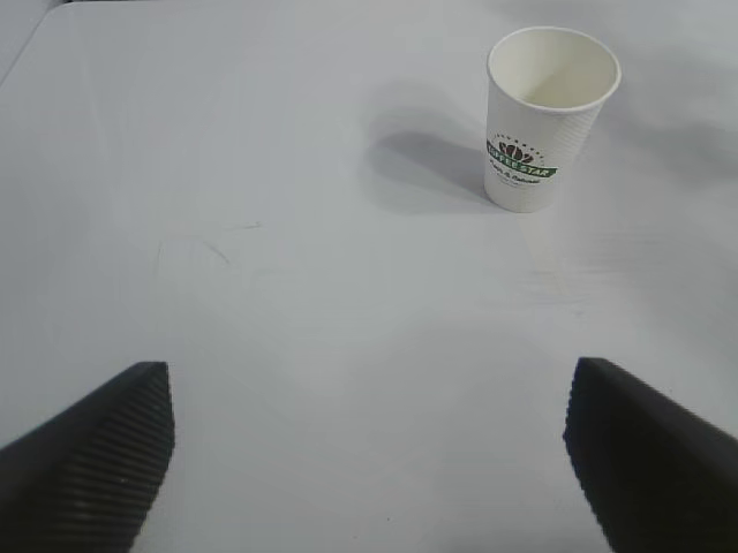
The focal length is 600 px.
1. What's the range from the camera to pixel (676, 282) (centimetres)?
44.1
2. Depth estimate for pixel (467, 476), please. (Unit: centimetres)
36.6
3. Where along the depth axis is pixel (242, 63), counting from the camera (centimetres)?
59.9
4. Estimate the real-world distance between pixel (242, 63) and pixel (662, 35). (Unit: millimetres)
425
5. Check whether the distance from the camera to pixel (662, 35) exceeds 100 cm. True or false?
false
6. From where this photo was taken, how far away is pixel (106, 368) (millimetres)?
412
